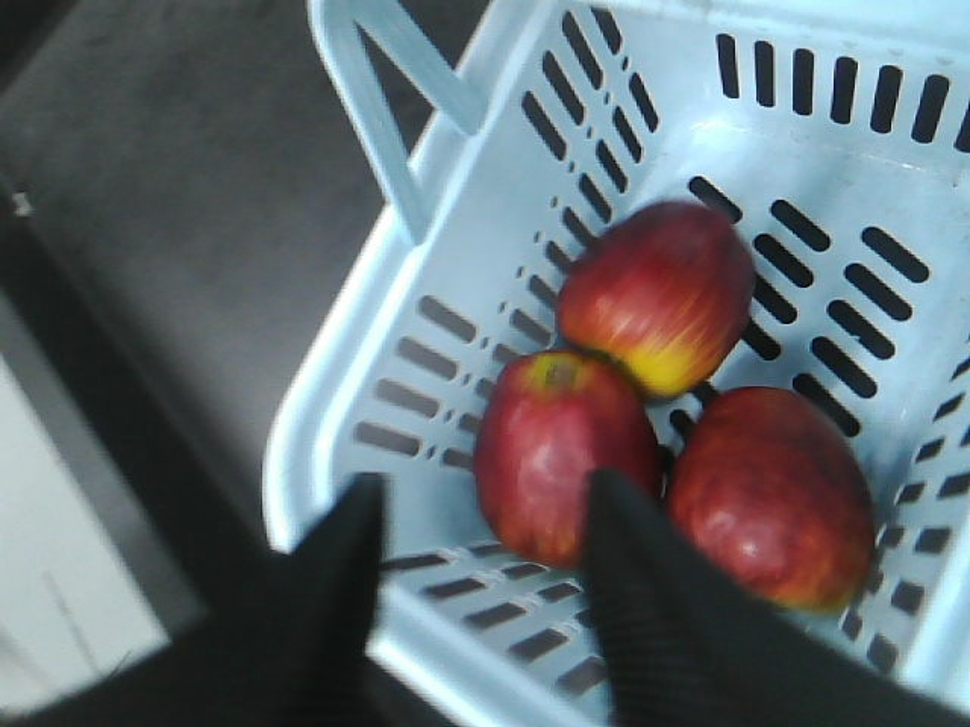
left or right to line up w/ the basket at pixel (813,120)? Right.
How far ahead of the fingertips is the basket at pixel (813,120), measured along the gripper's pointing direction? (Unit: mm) 237 mm.
